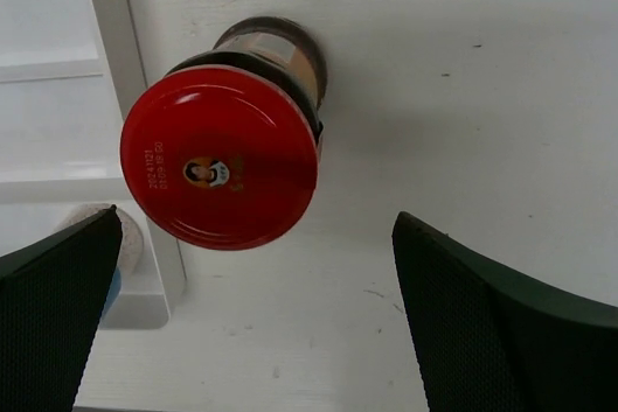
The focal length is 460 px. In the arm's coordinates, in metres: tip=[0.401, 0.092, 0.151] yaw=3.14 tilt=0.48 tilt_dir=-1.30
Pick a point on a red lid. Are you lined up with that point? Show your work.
Red lid: at (221, 158)
Spot straight below the gripper: (257, 212)
Offset right in the picture ≈ -0.011 m
Offset up in the picture ≈ 0.019 m
Picture right, in the arm's axes = (cos(yaw), sin(yaw)) = (cos(3.14), sin(3.14)) = (-1.000, 0.002)
Picture up, in the arm's axes = (-sin(yaw), cos(yaw)) = (-0.002, -1.000)
Move = offset right × picture right + offset up × picture up = -0.011 × (-1.000, 0.002) + 0.019 × (-0.002, -1.000) = (0.011, -0.019) m
Target = tip + move = (0.401, 0.092) + (0.011, -0.019) = (0.412, 0.073) m
Distance to move = √(0.011² + (-0.019)²) = 0.022 m
Lined up (within 0.02 m)? 0.022 ≥ 0.02, so no
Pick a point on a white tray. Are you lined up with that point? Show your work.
White tray: at (23, 79)
Spot straight below the gripper: (257, 212)
Offset right in the picture ≈ -0.171 m
Offset up in the picture ≈ 0.009 m
Picture right, in the arm's axes = (cos(yaw), sin(yaw)) = (cos(3.14), sin(3.14)) = (-1.000, 0.002)
Picture up, in the arm's axes = (-sin(yaw), cos(yaw)) = (-0.002, -1.000)
Move = offset right × picture right + offset up × picture up = -0.171 × (-1.000, 0.002) + 0.009 × (-0.002, -1.000) = (0.171, -0.009) m
Target = tip + move = (0.401, 0.092) + (0.171, -0.009) = (0.572, 0.083) m
Distance to move = √(0.171² + (-0.009)²) = 0.171 m
Lined up (within 0.02 m)? 0.171 ≥ 0.02, so no
